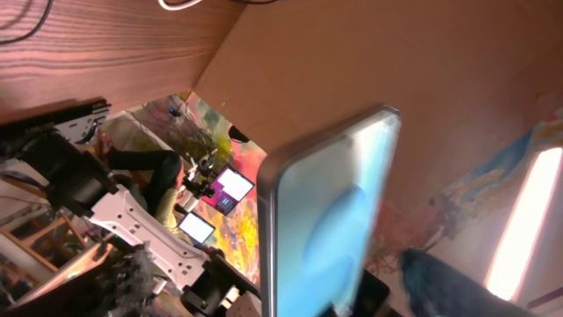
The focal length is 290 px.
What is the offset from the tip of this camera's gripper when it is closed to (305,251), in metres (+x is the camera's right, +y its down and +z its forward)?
(0.010, 0.003, 0.018)

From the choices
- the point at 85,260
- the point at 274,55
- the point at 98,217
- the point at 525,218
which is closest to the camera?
the point at 98,217

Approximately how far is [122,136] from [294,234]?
2.358m

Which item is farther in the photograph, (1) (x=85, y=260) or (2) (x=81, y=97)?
(1) (x=85, y=260)

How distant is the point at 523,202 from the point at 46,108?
6.224ft

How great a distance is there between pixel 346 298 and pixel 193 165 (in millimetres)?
2129

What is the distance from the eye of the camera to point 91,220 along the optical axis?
16.47 inches

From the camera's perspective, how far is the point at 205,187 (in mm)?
2031

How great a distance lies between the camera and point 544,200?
1373 millimetres

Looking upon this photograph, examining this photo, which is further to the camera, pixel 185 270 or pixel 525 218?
pixel 525 218

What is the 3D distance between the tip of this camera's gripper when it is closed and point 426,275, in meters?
0.045

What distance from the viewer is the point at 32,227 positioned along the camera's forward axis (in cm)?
241.8

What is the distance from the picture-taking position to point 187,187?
203.4 centimetres

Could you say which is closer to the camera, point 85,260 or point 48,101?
point 48,101

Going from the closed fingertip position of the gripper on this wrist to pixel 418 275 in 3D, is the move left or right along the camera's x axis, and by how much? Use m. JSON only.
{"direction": "right", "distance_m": 0.043}

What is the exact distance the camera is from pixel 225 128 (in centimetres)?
249.0

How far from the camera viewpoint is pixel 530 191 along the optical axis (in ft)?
4.730

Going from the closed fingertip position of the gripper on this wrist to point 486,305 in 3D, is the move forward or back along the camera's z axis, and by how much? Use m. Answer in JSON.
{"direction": "back", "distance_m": 0.036}

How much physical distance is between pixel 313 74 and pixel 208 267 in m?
0.558

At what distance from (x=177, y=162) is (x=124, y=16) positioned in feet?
4.630

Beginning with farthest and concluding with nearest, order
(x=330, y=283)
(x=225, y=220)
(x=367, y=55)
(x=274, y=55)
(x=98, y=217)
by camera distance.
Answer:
(x=225, y=220) > (x=274, y=55) > (x=367, y=55) > (x=98, y=217) > (x=330, y=283)

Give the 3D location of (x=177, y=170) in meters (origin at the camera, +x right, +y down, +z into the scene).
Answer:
(-0.648, 0.067, 1.757)

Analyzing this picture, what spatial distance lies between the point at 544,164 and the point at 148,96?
191.9cm

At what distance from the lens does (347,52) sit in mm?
732

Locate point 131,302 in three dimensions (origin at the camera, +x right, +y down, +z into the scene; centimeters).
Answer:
(-4.4, 4.2, 8.3)

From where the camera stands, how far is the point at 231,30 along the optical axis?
808 millimetres

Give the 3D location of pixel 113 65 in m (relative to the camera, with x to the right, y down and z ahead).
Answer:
(-0.300, -0.166, 0.501)
